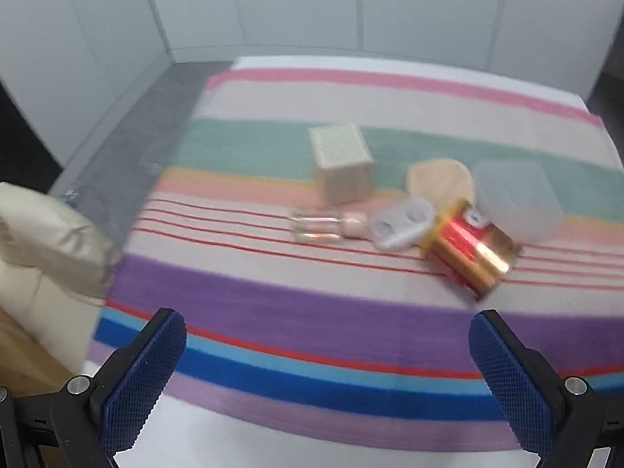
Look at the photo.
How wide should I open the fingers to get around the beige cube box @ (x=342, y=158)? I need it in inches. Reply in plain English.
The beige cube box @ (x=342, y=158) has a width of 1.9 in.
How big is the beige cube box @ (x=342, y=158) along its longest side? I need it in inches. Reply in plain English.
The longest side of the beige cube box @ (x=342, y=158) is approximately 2.7 in.
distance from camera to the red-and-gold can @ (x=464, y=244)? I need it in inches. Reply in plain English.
The red-and-gold can @ (x=464, y=244) appears at a camera distance of 8.8 in.
